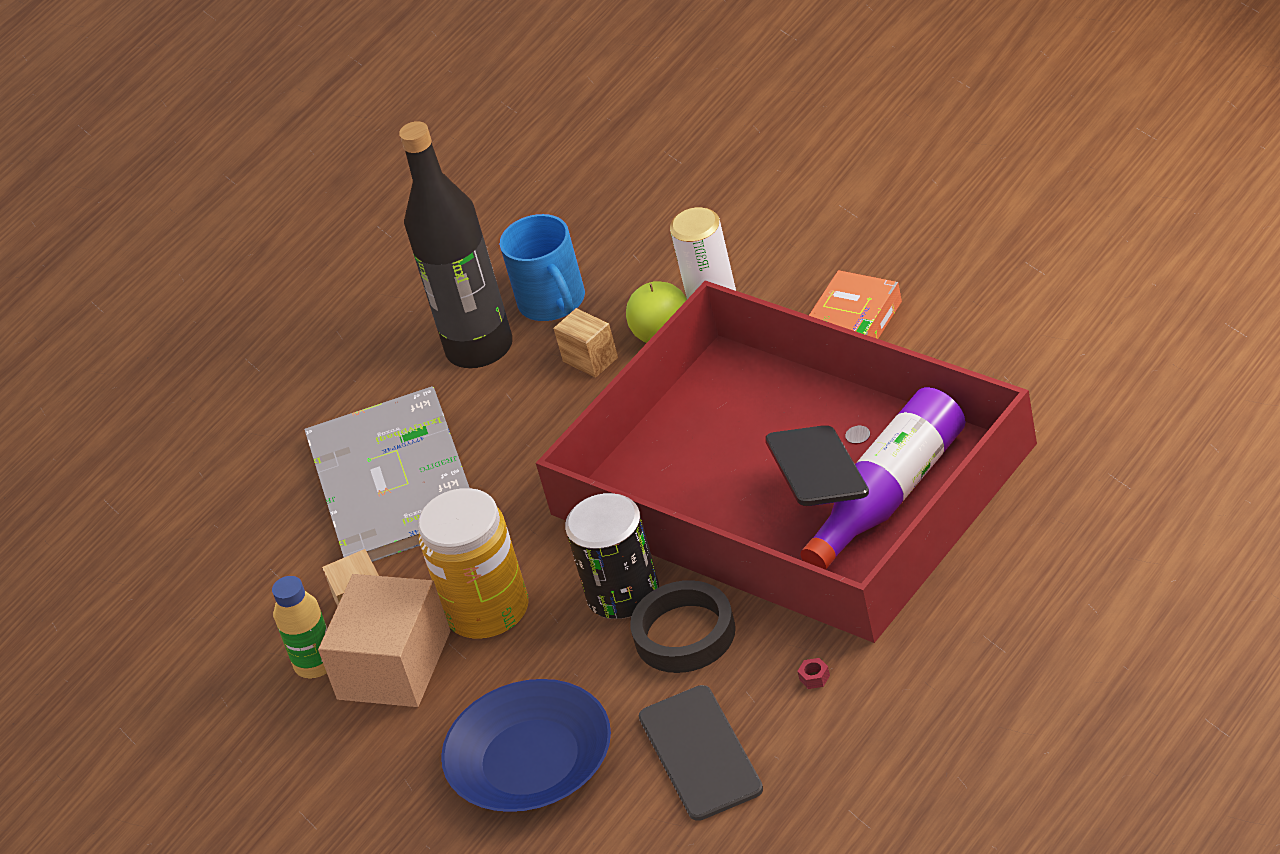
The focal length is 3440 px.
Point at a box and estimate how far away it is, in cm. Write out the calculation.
Pixel: (384, 640)
Edge pixels: (378, 702), (390, 577)
Span in the image = sqrt((390 - 378)**2 + (702 - 577)**2) = 126 px
Physical span ~ 12.3 cm
Depth = focal length * physical span / span in the image = 3440 * 12.3 / 126 = 335.8 cm
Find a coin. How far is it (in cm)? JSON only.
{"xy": [857, 434], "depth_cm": 351.2}
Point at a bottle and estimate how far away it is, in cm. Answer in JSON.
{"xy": [299, 626], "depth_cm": 336.8}
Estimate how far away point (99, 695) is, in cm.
345.9
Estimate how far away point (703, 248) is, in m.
3.594
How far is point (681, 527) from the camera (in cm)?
338.2
